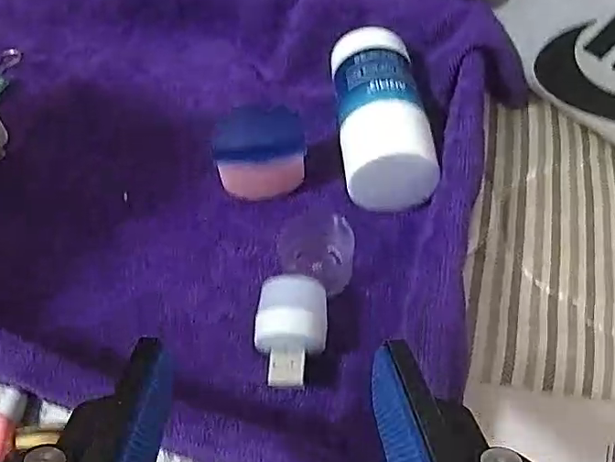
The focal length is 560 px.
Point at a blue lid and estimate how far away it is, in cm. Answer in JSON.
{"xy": [253, 135], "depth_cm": 20.6}
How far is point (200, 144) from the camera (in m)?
0.251
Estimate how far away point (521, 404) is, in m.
0.170
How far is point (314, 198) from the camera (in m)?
0.227
